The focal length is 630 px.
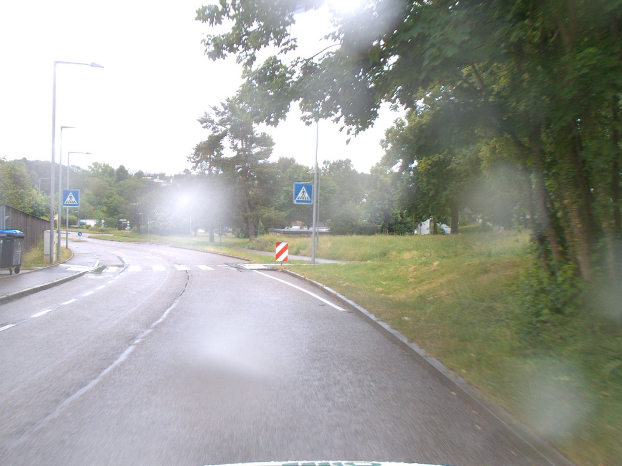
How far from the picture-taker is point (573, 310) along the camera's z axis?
844 centimetres

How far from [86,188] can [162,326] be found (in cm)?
2221

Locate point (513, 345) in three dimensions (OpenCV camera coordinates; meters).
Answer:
(2.41, 1.28, 7.54)

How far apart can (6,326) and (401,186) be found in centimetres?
4112

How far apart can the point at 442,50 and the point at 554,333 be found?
360cm

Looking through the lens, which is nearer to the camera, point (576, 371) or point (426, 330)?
point (576, 371)

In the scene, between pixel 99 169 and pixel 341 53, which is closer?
pixel 341 53

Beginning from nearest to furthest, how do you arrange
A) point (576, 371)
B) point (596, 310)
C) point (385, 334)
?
point (576, 371) < point (596, 310) < point (385, 334)

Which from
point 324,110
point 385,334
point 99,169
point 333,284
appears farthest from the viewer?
point 99,169

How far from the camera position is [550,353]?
7.31 m

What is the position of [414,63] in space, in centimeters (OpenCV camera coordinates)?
(127, -198, 773)

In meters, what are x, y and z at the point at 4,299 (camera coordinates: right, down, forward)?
(-6.73, 1.40, 13.66)

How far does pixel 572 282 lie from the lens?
8528mm

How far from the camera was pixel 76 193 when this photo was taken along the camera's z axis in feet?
98.6

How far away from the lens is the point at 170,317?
36.2ft

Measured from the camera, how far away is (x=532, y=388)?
5.62 meters

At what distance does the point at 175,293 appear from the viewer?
15.6 meters

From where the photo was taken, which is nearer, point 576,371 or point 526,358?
point 576,371

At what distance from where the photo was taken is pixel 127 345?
8.35m

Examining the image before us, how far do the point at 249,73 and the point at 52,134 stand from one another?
16.8 meters

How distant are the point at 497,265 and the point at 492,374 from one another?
9.90m

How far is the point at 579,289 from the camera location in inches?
329

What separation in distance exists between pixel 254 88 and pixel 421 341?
642 cm
